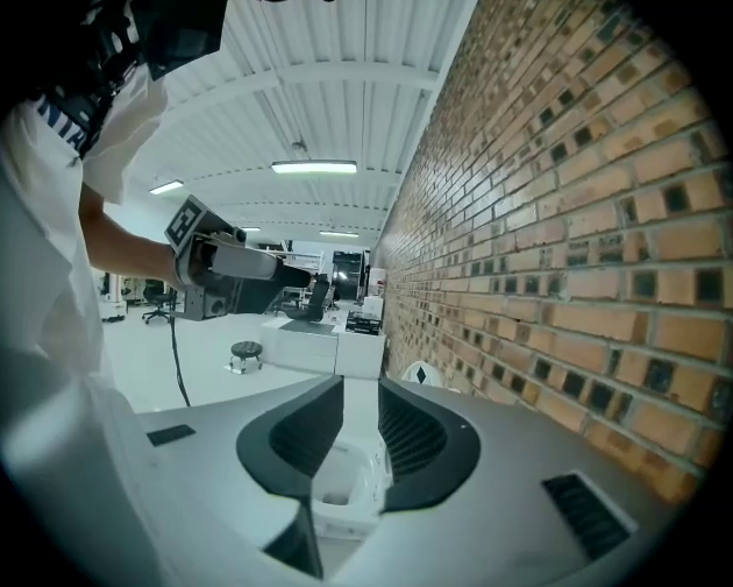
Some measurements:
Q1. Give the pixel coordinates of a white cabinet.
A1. (331, 347)

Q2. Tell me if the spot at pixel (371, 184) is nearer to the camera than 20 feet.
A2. Yes

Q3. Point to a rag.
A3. Rag not visible

